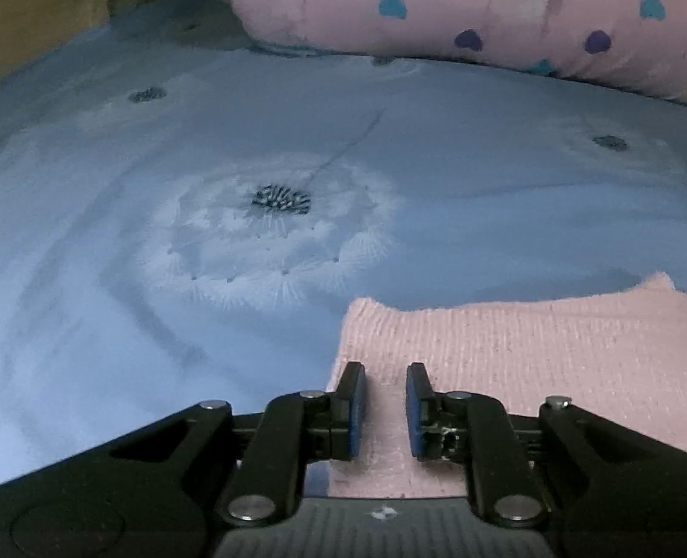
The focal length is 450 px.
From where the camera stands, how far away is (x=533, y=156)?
14.82 inches

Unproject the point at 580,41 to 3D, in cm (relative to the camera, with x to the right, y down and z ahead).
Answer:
(32.8, -33.9, 50.8)

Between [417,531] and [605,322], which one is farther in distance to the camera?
[605,322]

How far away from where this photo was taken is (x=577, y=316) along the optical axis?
0.645 ft

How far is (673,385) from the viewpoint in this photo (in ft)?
0.54

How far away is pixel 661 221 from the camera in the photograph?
0.27 metres

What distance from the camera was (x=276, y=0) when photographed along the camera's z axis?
0.59 m

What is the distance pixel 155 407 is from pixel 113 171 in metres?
0.28

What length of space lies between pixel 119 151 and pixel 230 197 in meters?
0.18

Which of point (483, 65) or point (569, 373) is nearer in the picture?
point (569, 373)

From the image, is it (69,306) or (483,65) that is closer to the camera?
(69,306)

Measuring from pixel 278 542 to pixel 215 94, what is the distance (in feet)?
1.89

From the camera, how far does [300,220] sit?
29.3 centimetres

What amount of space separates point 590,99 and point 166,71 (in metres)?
0.66

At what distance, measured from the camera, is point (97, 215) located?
31.6 cm

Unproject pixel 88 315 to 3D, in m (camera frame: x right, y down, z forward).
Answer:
(-0.150, 0.022, 0.233)

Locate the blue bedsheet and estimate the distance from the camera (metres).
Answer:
[146, 253], 0.275 metres

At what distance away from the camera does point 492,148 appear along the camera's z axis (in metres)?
0.39
